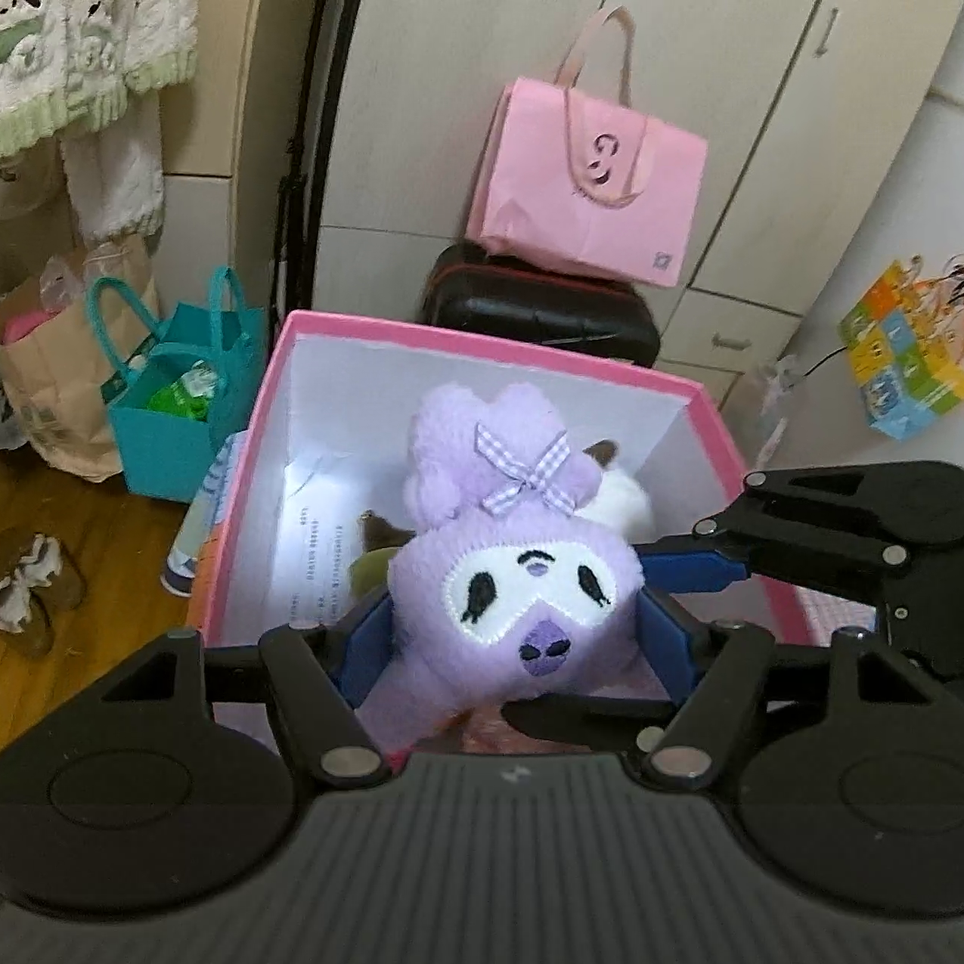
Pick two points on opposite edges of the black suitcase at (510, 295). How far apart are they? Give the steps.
Real size ≈ 34.5 cm
Edges: (428, 279), (653, 323)
Size in the image = √((653 − 428)² + (323 − 279)²) = 229 px
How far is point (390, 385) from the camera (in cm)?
25.2
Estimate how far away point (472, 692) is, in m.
0.125
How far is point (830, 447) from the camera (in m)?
1.048
